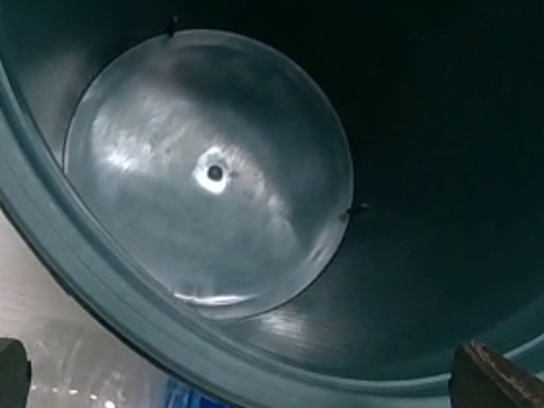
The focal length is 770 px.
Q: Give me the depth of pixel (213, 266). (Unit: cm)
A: approximately 41.6 centimeters
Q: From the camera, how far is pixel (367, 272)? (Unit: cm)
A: approximately 36.5 centimeters
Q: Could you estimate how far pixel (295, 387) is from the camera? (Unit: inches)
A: approximately 6.5 inches
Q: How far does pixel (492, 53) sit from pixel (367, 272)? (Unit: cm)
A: approximately 11.3 centimeters
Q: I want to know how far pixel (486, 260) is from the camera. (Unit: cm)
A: approximately 27.9 centimeters
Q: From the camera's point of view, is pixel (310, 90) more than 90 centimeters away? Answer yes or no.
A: no
